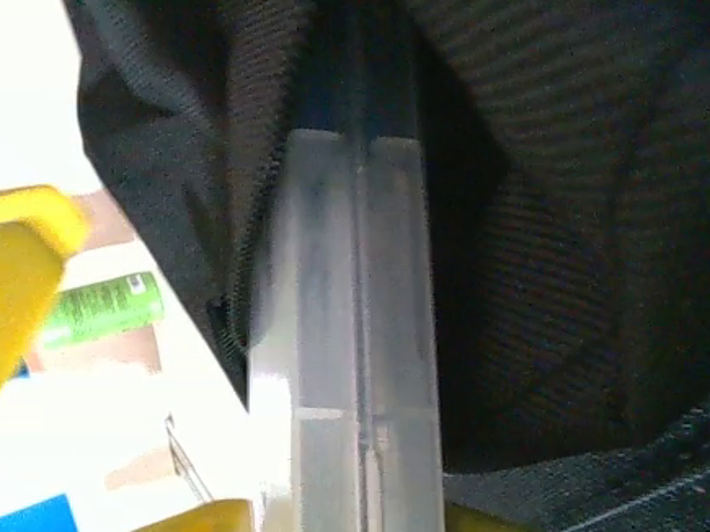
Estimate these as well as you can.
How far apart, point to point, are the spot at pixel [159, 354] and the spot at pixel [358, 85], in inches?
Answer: 26.7in
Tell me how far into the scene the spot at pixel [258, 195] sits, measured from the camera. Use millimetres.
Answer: 85mm
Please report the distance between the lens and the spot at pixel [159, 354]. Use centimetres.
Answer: 71.2cm
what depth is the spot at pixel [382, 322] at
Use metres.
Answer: 0.072m
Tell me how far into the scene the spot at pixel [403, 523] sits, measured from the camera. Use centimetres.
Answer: 6.7cm
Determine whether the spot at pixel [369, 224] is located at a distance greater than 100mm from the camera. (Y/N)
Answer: N
